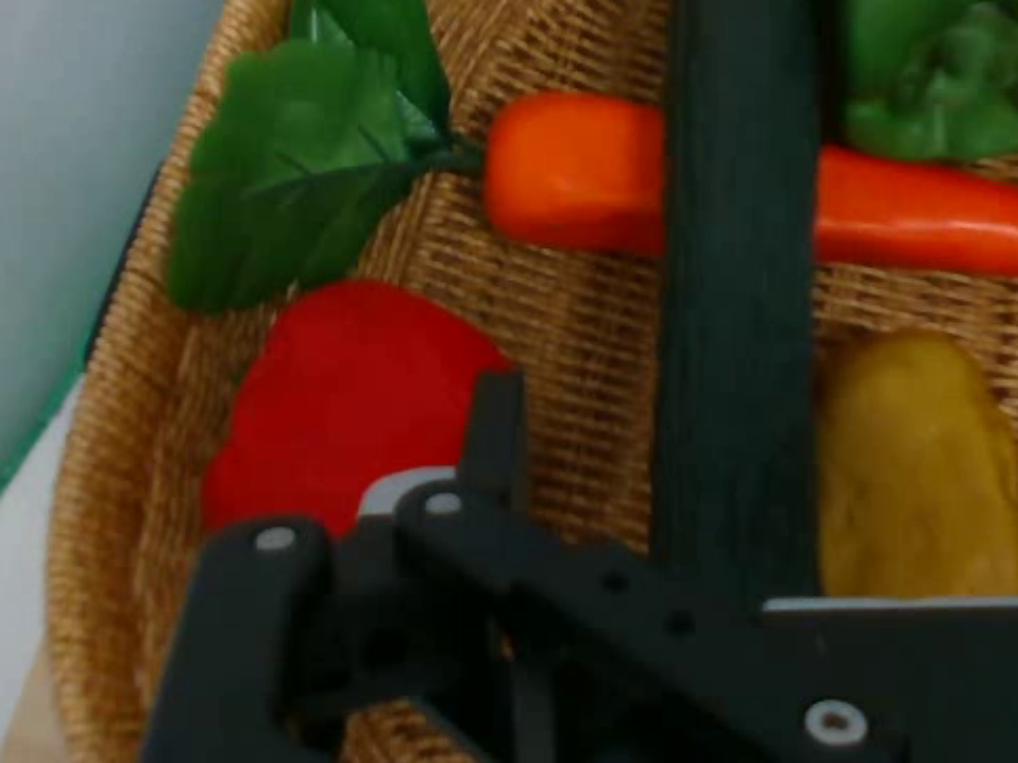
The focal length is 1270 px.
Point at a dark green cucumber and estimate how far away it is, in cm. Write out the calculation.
Position in the image: (732, 530)
Opposite edges: (666, 194), (814, 195)
Size in pixels = √((814 - 666)² + (195 - 194)²) = 148 px
True size ≈ 3.5 cm
Depth = focal length × true size / size in pixels = 1270 × 3.5 / 148 = 30.0 cm
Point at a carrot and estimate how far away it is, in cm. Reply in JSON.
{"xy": [574, 161], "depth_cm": 34.9}
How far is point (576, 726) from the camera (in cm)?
11.5
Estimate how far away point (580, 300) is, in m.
0.365
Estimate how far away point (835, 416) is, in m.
0.300
